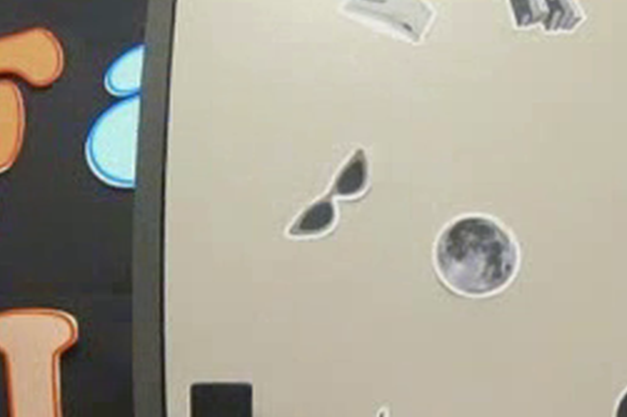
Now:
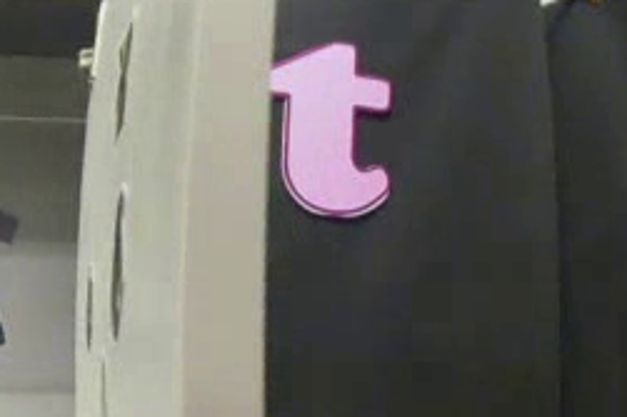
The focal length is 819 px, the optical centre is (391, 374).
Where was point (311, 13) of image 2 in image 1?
out of view
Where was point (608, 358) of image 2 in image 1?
out of view
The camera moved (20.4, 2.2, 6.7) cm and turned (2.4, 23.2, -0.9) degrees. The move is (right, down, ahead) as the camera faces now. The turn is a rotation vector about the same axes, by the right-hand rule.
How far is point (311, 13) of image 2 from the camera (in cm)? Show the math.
In image 1: out of view, so can't triangulate
Depth ≈ 112.3 cm
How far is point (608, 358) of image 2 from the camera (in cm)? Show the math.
In image 1: out of view, so can't triangulate
Depth ≈ 123.2 cm
